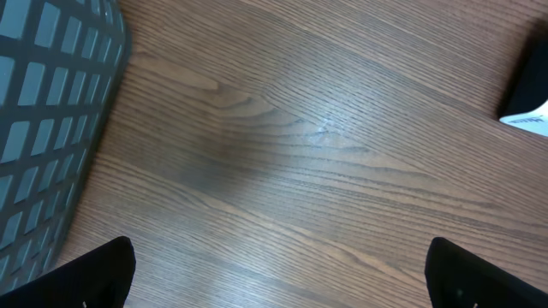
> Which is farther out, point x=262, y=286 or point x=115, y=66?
Point x=262, y=286.
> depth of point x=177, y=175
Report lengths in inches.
12.5 inches.
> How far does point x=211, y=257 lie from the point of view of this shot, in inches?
13.2 inches.
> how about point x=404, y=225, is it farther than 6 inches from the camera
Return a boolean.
True
